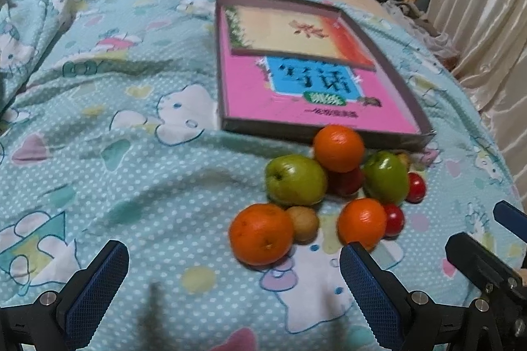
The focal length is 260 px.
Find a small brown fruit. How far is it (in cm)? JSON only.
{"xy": [304, 218], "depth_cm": 16.8}
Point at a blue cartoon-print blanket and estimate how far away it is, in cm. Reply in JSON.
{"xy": [82, 136], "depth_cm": 18.4}
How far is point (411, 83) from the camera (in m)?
0.302
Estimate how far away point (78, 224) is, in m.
0.154
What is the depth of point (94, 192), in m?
0.169
